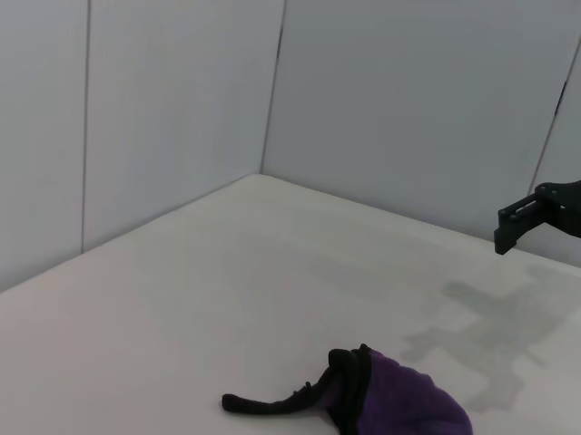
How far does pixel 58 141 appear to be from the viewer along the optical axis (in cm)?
48.7

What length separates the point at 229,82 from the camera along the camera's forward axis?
0.719m

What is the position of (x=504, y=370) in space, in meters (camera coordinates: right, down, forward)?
(0.196, 0.134, 0.497)

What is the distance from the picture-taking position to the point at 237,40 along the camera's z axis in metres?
0.706

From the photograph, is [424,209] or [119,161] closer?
[119,161]

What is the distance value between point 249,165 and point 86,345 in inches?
18.67

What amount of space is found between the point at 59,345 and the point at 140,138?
0.808 ft

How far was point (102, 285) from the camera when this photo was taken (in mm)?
507

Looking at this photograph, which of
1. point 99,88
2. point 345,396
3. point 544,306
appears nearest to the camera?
point 345,396

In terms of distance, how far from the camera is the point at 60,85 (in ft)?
1.536

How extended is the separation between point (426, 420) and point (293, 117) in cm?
54.9

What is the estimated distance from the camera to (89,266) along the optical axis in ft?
1.751

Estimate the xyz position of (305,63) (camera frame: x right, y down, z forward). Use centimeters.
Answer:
(3.1, -23.0, 81.3)

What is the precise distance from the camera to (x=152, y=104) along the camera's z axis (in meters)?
0.588

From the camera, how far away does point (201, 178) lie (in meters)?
0.734

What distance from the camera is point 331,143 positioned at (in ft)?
2.744

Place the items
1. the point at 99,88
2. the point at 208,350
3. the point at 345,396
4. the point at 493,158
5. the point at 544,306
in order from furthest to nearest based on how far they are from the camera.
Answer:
the point at 493,158 > the point at 544,306 > the point at 99,88 > the point at 208,350 > the point at 345,396

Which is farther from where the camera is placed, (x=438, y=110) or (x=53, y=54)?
(x=438, y=110)

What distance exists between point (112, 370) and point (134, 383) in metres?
0.022

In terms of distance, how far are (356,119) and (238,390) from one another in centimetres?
50.5

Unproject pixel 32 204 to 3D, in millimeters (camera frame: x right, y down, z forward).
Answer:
(-218, -14, 482)

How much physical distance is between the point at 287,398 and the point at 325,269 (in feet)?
0.736

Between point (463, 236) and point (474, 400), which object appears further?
point (463, 236)
